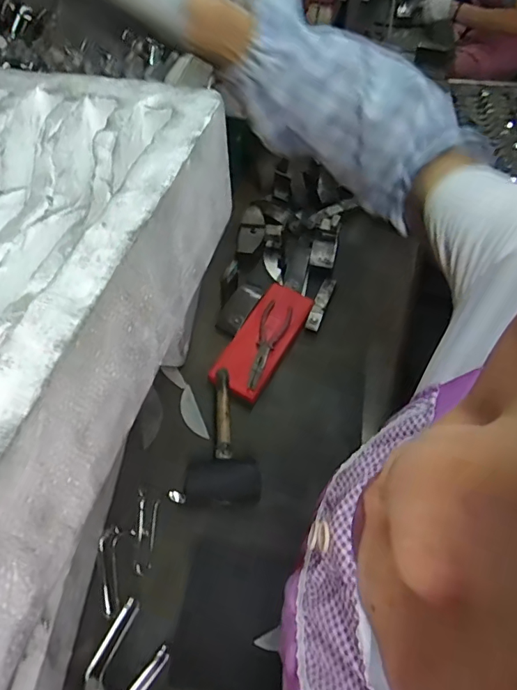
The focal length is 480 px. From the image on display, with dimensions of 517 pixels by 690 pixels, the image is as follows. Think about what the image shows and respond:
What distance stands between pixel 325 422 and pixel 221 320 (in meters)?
0.282

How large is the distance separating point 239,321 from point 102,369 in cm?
78.0

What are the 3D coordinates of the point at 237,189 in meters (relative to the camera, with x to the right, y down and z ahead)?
(-0.052, -0.383, 1.188)

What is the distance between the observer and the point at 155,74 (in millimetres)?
726

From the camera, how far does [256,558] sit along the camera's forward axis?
0.759 m

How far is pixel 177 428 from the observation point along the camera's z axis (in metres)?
0.869

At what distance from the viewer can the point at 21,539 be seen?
16.5cm

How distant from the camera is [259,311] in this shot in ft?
3.167

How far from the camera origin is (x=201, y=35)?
0.383m

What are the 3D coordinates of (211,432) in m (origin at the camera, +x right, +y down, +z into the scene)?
(-0.083, 0.155, 0.854)

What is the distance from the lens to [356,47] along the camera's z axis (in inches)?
16.63

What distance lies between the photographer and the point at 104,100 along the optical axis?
0.276m

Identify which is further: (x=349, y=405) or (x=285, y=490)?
(x=349, y=405)

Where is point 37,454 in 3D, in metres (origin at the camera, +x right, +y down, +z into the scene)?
(-0.075, 0.037, 0.163)

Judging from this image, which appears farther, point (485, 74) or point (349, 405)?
point (485, 74)

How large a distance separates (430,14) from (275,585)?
2.044 m

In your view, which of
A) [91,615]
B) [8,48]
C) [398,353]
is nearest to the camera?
[91,615]

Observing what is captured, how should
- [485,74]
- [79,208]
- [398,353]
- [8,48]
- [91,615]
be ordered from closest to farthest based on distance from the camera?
[79,208] → [91,615] → [8,48] → [398,353] → [485,74]

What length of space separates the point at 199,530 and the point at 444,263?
58.2 cm

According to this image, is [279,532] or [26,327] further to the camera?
[279,532]

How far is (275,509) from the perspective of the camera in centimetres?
79.8

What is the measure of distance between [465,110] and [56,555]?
6.554 feet

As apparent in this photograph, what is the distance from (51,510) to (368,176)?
0.397 metres
